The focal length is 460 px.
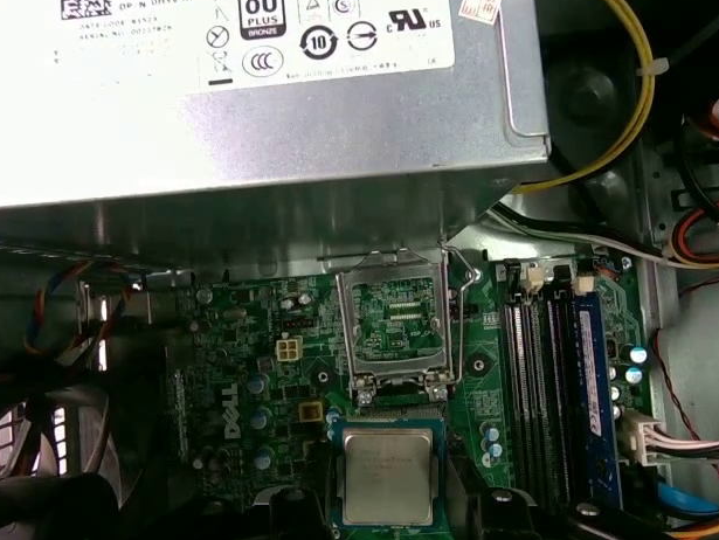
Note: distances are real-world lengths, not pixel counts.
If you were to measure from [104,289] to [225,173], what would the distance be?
14.2 centimetres

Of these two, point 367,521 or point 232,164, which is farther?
point 367,521

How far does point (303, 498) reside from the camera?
0.348 ft

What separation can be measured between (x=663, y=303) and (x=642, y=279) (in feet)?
0.048

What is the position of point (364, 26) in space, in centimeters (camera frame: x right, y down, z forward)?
(0.1, -4.6, 8.7)

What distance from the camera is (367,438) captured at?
0.486 feet

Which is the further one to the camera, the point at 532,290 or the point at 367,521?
the point at 532,290

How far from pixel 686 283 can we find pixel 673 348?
0.034 metres

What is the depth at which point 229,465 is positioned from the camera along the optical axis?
22.3cm

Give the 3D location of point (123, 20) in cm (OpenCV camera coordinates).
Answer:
(-4.5, -4.8, 8.9)

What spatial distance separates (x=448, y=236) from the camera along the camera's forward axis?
0.187 metres

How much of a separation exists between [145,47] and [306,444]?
0.184 m

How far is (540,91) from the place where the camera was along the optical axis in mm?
86

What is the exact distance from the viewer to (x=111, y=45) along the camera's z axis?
89 millimetres

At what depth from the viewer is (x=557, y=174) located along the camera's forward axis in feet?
0.772

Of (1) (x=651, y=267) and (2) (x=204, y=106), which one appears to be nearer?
(2) (x=204, y=106)

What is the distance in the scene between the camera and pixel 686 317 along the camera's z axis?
0.231 metres
